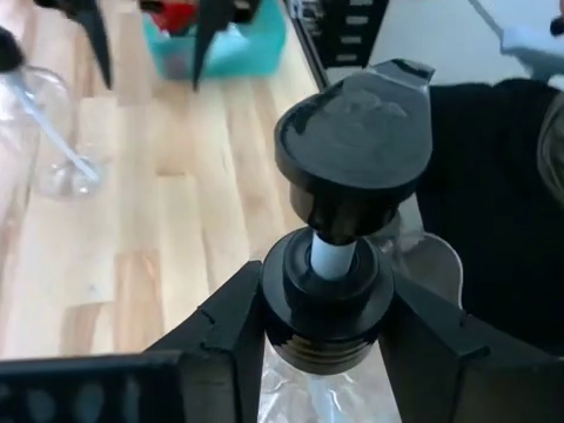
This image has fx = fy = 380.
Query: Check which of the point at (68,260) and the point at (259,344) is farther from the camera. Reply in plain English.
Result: I'd go with the point at (68,260).
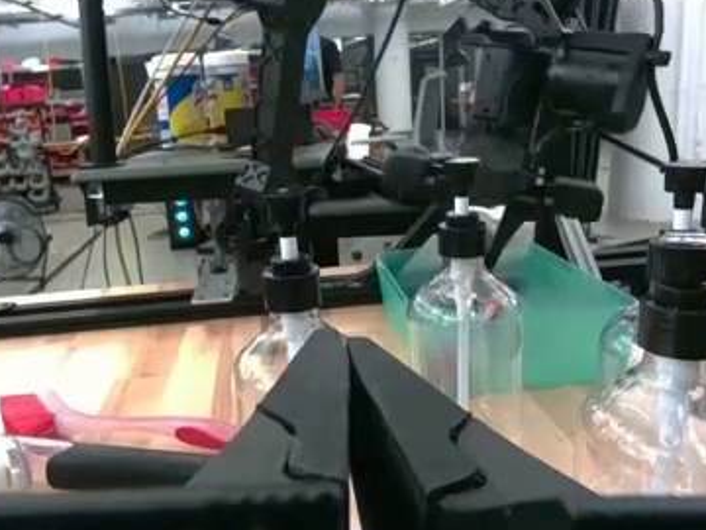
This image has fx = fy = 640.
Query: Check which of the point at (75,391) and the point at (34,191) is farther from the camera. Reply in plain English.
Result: I'd go with the point at (34,191).
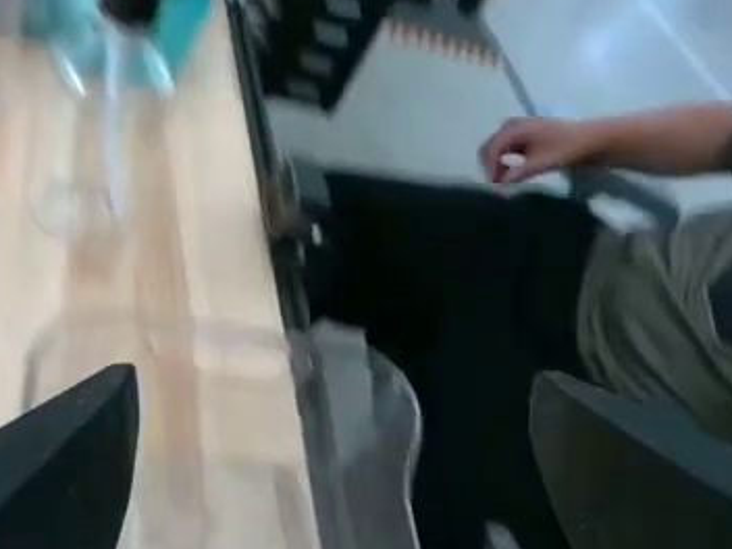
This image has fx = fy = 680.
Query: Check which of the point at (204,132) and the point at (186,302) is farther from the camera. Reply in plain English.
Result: I'd go with the point at (204,132).
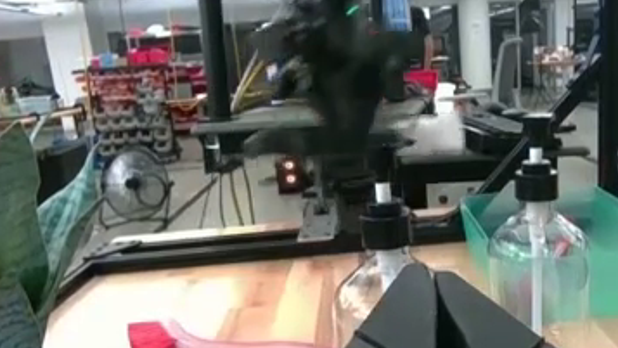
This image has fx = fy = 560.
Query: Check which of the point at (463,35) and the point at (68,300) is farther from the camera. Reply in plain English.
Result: I'd go with the point at (463,35).
